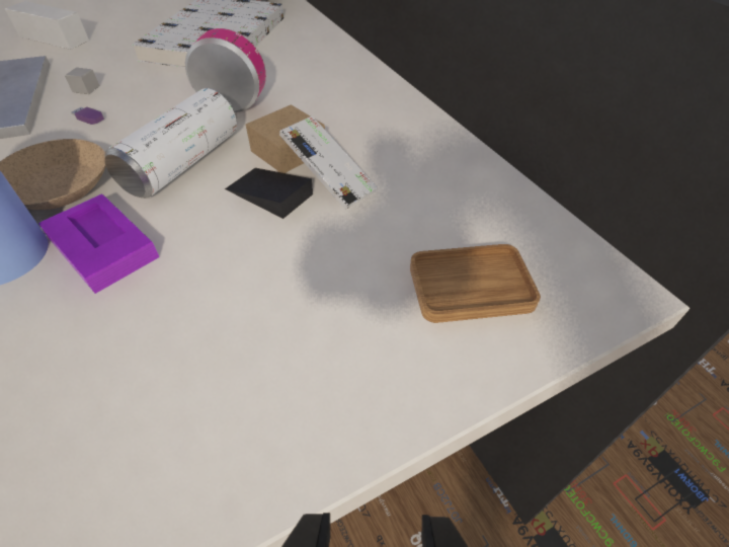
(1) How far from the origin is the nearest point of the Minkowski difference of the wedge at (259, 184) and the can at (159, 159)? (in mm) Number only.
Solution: 43
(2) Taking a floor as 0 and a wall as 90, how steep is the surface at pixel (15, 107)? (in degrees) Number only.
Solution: 0
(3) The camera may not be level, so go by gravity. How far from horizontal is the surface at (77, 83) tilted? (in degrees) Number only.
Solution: 89
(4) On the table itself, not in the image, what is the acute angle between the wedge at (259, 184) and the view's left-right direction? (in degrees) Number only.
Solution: 35
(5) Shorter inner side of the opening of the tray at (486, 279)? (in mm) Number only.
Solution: 60
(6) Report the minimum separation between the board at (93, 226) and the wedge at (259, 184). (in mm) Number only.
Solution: 92
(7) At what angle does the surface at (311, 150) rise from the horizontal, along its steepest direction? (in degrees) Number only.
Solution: 21
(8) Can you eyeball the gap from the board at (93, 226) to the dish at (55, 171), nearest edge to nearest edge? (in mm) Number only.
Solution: 16
